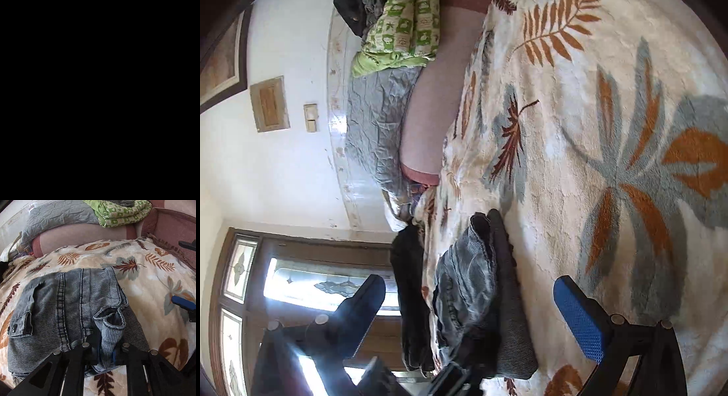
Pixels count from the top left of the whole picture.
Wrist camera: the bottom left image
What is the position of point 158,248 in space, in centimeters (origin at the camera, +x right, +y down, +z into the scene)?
(36.9, -32.1, 42.8)

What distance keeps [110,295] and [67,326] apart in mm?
84

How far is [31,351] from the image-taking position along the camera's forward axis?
0.093 metres

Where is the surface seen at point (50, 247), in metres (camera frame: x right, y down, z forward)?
(-0.335, -0.355, 0.511)

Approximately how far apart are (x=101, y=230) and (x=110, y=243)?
0.154 m

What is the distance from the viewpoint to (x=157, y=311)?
152 millimetres

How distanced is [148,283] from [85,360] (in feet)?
0.732

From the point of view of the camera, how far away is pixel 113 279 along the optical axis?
0.568ft

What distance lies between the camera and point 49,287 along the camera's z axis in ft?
0.477

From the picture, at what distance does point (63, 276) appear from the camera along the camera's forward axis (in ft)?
0.552

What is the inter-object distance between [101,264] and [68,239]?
1.413 ft

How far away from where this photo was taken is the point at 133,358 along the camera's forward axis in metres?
0.057

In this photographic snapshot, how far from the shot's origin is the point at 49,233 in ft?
1.522

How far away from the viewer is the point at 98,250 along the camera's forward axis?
38.6cm

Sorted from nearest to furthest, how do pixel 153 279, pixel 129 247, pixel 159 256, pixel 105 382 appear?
pixel 105 382 → pixel 153 279 → pixel 159 256 → pixel 129 247

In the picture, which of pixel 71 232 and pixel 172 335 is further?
pixel 71 232

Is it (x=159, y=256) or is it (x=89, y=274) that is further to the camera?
(x=159, y=256)
